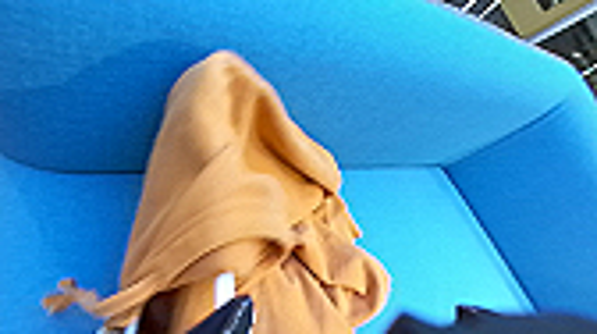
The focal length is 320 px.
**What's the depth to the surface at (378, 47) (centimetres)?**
The depth is 37.5 centimetres.

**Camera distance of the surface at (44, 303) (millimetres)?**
Its depth is about 321 millimetres.

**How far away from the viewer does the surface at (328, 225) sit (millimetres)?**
About 519 millimetres.

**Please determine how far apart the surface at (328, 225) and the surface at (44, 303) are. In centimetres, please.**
About 37.1 centimetres, straight-line.

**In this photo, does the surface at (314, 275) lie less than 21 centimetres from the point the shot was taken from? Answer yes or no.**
No

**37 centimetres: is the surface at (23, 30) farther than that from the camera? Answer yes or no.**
No

